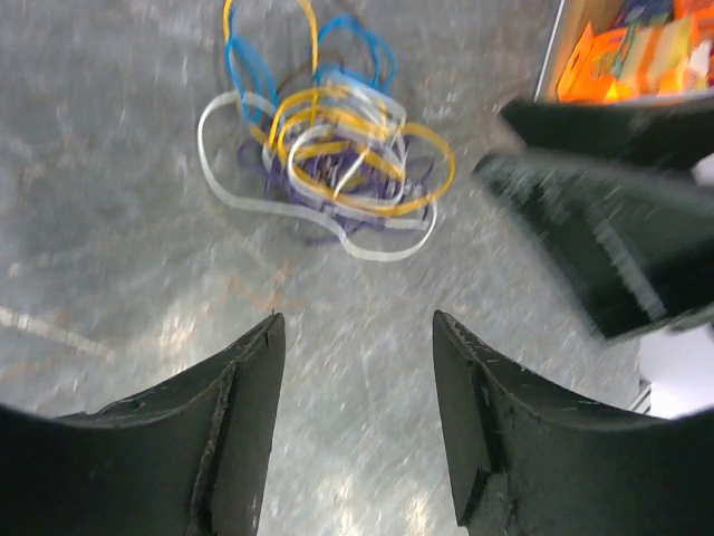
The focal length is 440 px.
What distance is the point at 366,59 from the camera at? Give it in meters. Roughly 0.266 meters from the viewpoint.
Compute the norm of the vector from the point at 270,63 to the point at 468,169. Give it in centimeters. I get 17.8 centimeters.
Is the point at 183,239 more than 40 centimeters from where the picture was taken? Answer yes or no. No
